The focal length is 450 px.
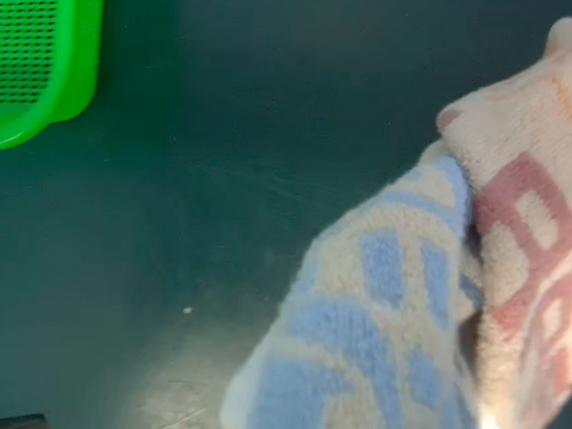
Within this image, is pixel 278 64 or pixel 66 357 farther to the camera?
pixel 66 357

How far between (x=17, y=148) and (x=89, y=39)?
129 millimetres

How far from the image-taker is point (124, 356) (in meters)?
0.416

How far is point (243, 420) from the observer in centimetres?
8.3

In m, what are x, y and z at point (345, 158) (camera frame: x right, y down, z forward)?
(0.051, -0.047, 0.385)

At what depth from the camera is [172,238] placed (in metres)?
0.408

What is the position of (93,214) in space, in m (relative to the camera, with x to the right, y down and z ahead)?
(-0.180, -0.002, 0.418)

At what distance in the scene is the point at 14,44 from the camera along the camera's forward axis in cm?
42.1

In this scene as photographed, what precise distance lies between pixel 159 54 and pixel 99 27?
6.7cm

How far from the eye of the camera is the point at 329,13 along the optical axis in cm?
38.4

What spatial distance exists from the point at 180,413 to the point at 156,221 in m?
0.155

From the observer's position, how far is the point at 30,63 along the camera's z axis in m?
0.419

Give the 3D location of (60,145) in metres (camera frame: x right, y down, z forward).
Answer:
(-0.216, -0.064, 0.421)

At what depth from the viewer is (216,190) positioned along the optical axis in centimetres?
40.1

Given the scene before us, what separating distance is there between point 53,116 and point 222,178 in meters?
0.149

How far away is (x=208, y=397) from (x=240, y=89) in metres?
0.252

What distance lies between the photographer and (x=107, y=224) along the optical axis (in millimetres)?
416

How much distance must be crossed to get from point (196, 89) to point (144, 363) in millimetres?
232

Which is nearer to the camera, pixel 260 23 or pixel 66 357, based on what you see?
pixel 260 23

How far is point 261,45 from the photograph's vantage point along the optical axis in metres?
0.392
